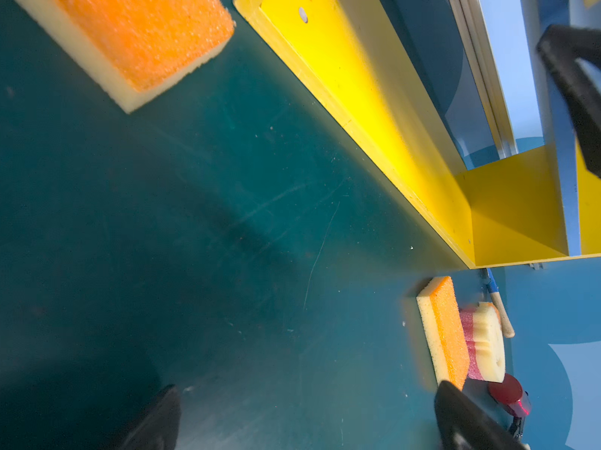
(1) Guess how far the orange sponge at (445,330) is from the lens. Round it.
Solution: Its depth is about 27 cm.
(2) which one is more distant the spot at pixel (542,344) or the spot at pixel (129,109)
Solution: The spot at pixel (542,344) is further away.
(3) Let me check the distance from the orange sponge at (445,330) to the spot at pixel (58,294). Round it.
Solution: Somewhere around 32 cm.
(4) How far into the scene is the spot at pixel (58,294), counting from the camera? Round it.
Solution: Around 9 cm.
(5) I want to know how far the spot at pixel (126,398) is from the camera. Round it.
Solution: Somewhere near 9 cm.
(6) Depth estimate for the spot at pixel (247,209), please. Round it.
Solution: Depth: 15 cm.
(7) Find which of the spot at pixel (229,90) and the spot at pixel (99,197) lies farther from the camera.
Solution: The spot at pixel (229,90) is farther.
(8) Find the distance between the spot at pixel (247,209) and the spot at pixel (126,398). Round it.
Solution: 9 cm
